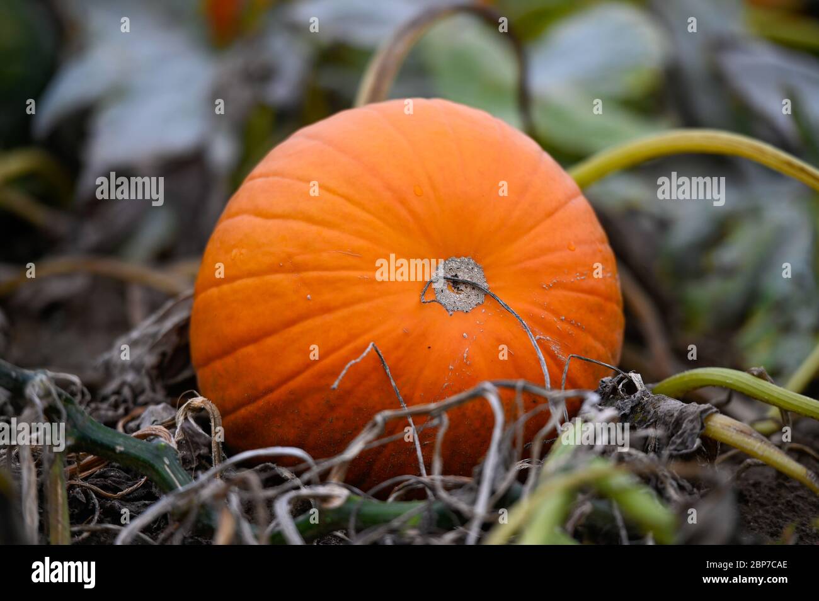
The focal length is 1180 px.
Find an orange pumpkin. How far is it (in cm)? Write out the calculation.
Pixel: (365, 292)
Endpoints: (194, 348), (594, 220)
Span in pixels = sqrt((594 - 194)^2 + (348 - 220)^2) = 420 px
Real span: about 24.0 cm
Distance from the camera = focal length * real span / span in pixels = 1180 * 24.0 / 420 = 67.4 cm
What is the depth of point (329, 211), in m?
0.672
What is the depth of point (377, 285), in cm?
66.1
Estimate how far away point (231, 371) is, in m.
0.684
